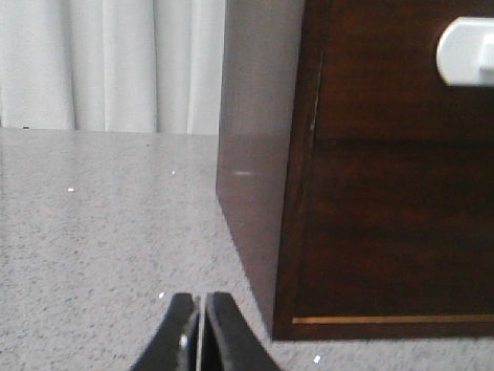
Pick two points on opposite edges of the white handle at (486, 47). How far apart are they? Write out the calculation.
True span ≈ 3.1 cm
Edges: (486, 18), (486, 85)
Apparent span = 85 - 18 = 67 px
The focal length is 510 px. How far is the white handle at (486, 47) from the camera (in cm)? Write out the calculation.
Distance = focal length * true span / apparent span = 510 * 3.1 / 67 = 23.6 cm
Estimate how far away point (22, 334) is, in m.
0.292
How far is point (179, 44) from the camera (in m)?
0.726
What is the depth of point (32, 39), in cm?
70.9
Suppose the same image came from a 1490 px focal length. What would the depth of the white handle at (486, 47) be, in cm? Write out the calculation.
Distance = focal length * true span / apparent span = 1490 * 3.1 / 67 = 68.9 cm
